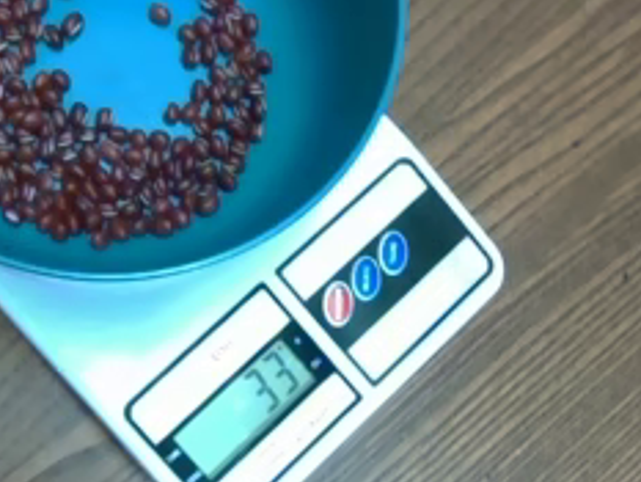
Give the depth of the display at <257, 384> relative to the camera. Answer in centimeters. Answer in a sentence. Looking through the camera, the display at <257, 384> is about 31.1 centimeters away.
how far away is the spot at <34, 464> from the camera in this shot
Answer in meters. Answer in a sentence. Looking through the camera, the spot at <34, 464> is about 0.304 meters away.
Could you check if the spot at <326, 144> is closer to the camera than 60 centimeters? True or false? true
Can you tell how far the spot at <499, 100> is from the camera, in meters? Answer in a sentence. The estimated depth of the spot at <499, 100> from the camera is 0.381 meters.
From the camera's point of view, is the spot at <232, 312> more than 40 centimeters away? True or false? false
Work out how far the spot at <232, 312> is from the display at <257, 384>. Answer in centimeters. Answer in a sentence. The direct distance between the spot at <232, 312> and the display at <257, 384> works out to 2.7 centimeters.
